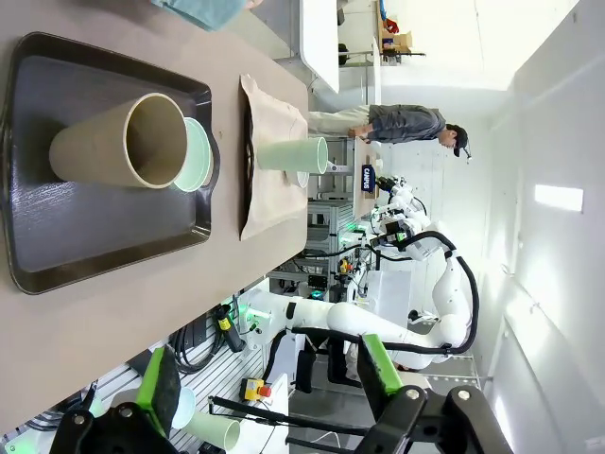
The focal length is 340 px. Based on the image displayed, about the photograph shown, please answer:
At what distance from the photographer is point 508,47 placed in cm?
369.7

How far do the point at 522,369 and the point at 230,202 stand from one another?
3.43m

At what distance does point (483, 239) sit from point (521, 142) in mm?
1869

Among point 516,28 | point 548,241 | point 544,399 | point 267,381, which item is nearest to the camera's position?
point 267,381

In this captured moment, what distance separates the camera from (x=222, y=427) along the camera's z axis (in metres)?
0.73

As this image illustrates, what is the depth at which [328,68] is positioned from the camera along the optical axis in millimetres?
1449

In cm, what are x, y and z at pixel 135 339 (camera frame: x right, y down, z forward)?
(-24.9, 16.3, 47.9)

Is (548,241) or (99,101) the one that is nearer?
(99,101)

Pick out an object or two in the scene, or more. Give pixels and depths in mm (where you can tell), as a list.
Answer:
- tan cup (133, 142)
- tray (57, 237): 340 mm

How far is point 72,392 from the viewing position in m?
0.36

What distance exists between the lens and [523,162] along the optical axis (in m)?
3.43

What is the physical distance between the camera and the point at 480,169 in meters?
4.79

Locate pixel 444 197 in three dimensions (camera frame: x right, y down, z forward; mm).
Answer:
(2380, -592, 5101)

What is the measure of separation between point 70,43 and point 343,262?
2.44m

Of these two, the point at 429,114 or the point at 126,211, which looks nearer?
the point at 126,211

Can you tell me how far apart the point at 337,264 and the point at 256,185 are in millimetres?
1822

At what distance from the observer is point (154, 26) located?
0.45m

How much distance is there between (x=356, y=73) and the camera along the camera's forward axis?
3.60 meters
